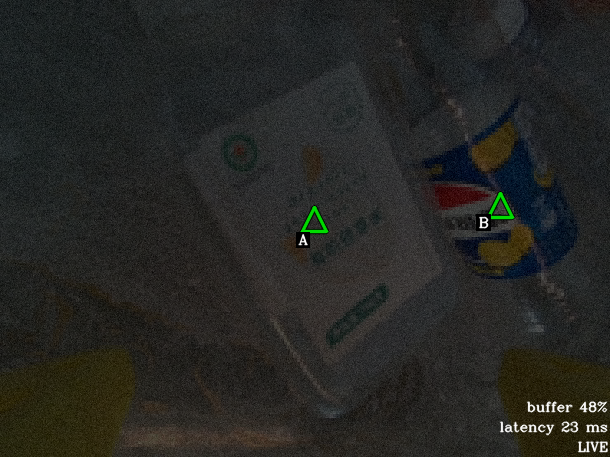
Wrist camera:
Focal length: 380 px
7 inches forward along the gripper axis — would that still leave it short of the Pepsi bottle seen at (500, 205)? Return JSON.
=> {"estimate": false}
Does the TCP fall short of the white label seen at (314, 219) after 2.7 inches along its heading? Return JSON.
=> {"estimate": false}
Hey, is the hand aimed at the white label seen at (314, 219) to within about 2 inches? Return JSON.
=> {"estimate": true}
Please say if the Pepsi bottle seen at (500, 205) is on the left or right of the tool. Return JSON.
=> {"estimate": "right"}
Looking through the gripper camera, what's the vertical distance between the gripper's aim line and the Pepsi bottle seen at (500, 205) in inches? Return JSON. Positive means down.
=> {"down_in": -0.5}
